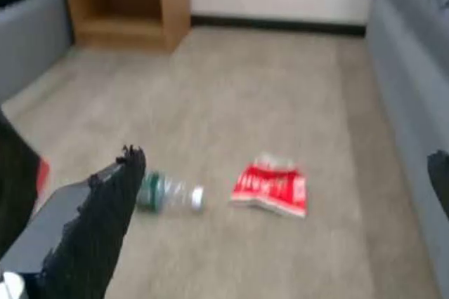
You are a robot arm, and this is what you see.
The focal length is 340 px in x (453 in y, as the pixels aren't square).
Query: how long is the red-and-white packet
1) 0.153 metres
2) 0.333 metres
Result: 1)
